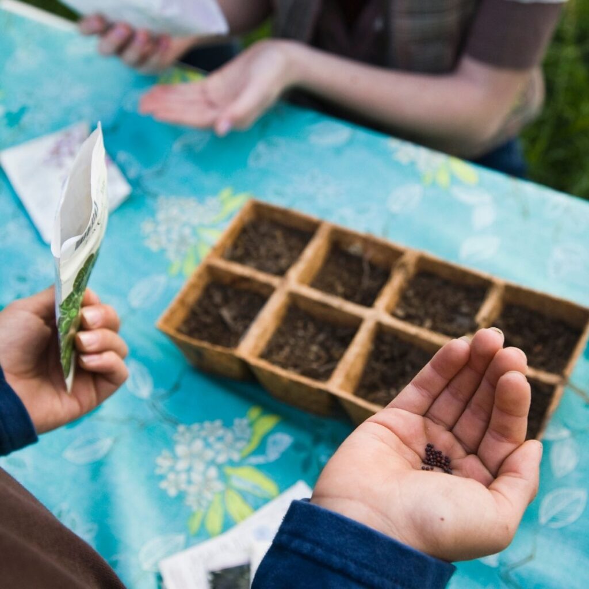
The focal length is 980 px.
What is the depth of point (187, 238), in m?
0.743
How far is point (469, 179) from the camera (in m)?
0.748
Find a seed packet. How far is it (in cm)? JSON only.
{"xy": [77, 241], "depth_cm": 50.4}
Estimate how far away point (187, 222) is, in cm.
75.2
